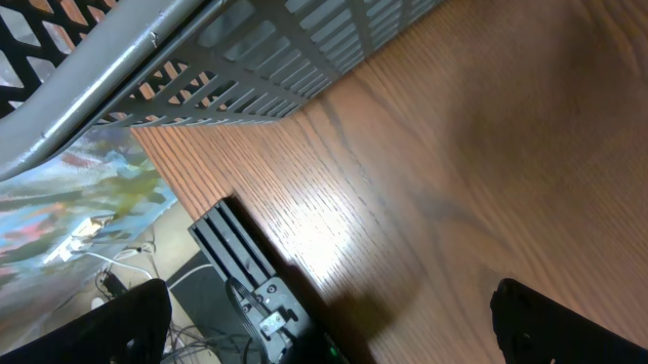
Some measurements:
Range to point (636, 256)? The camera is 11.8 in from point (636, 256).
Please report the distance between the lens and point (145, 256). 31.2 in from the camera.
How much distance separates the camera from point (472, 118)? Close to 12.9 in.
Give the depth of point (592, 190) relative to the camera. The depth is 12.0 in.
Quick one: depth of point (565, 18)? 11.9 in, roughly.
How far away from the viewer does point (424, 233) sit? Depth: 13.5 in.
